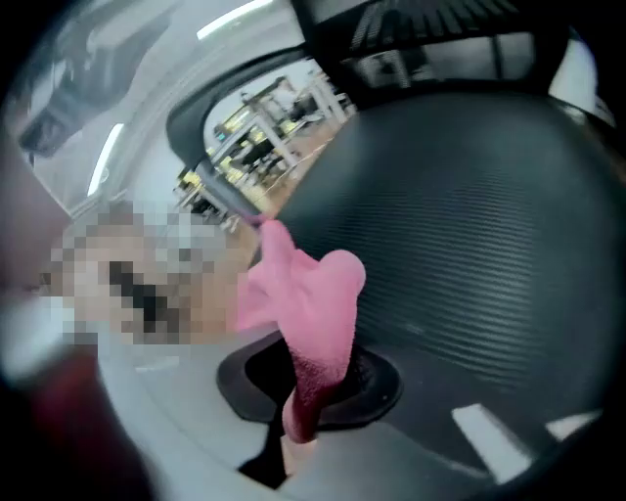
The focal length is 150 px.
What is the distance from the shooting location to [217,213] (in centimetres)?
249.0

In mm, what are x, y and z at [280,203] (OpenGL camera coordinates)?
(-321, 399, -1333)

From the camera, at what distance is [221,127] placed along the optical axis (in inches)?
52.47

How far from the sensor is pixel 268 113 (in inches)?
102.66

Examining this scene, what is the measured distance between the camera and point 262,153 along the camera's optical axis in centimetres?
155.2

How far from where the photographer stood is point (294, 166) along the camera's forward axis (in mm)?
1622

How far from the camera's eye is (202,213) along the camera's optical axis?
2474 mm

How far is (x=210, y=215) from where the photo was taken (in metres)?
2.50

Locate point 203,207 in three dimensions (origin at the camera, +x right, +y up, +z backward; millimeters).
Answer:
(-2146, 730, -2426)

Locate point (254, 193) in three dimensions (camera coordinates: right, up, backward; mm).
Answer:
(-869, 762, -1995)

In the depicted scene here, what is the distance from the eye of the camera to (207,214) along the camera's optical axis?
2.49 m

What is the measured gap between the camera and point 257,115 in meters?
1.14
